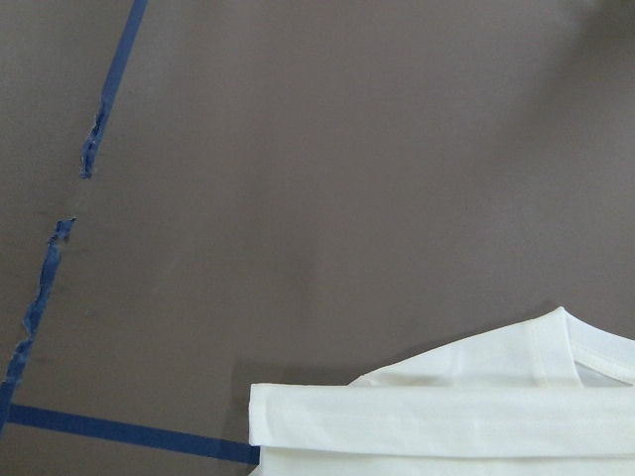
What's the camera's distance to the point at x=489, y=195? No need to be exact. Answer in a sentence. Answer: From the lens, the point at x=489, y=195 is about 12 inches away.
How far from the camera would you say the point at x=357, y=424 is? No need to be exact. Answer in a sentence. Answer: The camera sees the point at x=357, y=424 at a depth of 10 inches.
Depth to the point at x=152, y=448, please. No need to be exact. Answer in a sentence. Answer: The depth of the point at x=152, y=448 is 10 inches.
